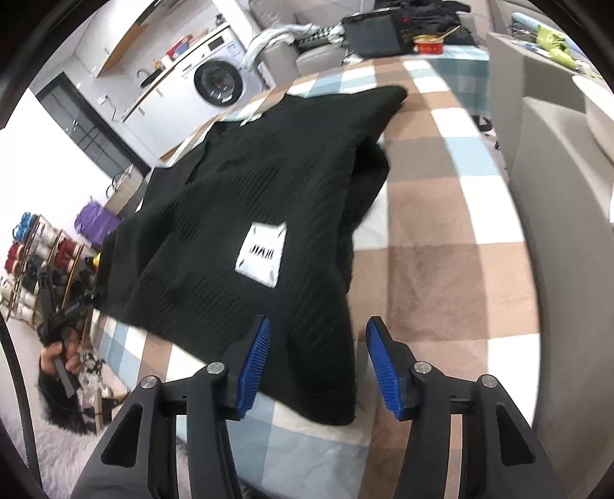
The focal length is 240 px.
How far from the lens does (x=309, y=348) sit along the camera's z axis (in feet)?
0.41

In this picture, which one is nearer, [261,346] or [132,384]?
[261,346]

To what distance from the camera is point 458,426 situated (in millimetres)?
91

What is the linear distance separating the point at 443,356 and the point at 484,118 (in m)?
1.08

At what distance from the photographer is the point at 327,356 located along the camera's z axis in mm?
123

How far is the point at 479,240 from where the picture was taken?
0.14 meters

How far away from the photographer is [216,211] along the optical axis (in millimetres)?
230

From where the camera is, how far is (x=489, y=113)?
0.62 meters

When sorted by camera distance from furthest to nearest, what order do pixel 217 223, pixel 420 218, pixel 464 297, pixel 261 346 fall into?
pixel 217 223
pixel 420 218
pixel 464 297
pixel 261 346

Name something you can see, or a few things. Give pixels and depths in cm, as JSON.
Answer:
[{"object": "sweater", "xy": [230, 215], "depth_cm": 22.0}, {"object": "white label", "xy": [263, 255], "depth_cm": 18.5}]

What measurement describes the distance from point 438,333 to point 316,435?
98 millimetres

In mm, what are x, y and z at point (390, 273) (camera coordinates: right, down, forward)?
(50, 6, 154)

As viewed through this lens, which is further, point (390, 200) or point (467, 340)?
point (390, 200)

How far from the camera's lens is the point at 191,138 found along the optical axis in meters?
0.54

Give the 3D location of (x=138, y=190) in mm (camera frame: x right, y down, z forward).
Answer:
(-1267, -524, 1264)

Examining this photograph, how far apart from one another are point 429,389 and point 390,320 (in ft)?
0.26

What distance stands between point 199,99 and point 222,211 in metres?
2.32

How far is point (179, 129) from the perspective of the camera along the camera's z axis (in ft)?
6.54
